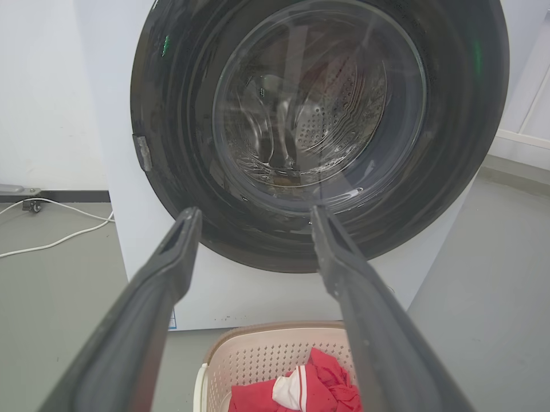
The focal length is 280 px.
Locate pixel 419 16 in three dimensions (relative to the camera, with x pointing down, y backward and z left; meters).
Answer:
(-0.235, -0.340, -0.178)

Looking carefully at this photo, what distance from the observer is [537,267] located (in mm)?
940

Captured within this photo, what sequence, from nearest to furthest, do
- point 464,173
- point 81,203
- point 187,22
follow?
point 187,22 → point 464,173 → point 81,203

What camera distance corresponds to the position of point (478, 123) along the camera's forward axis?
410 mm

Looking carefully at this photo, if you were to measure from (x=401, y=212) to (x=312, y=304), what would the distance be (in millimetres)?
292

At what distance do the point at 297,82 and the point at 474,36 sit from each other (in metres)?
0.23

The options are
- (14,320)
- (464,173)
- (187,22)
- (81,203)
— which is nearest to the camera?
(187,22)

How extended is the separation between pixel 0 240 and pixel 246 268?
907mm

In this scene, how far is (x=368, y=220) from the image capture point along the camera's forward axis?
489 mm

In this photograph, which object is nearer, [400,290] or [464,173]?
[464,173]

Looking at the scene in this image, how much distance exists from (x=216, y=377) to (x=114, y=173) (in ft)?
1.25

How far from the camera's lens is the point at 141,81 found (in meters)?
0.33

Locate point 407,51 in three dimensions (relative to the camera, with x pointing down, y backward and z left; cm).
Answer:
(-20.7, -37.1, -17.6)

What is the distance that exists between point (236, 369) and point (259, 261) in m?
0.22

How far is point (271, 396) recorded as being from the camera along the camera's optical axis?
0.51 meters

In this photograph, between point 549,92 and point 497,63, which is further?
point 549,92

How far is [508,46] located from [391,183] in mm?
231

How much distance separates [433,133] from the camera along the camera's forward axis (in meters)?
0.43

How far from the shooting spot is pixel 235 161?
45.5 cm

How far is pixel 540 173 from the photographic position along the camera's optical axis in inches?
57.08

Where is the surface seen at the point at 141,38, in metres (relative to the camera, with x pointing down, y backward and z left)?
(-0.194, -0.309, 0.154)

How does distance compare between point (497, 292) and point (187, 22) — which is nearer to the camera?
point (187, 22)

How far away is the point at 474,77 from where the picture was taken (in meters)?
0.38
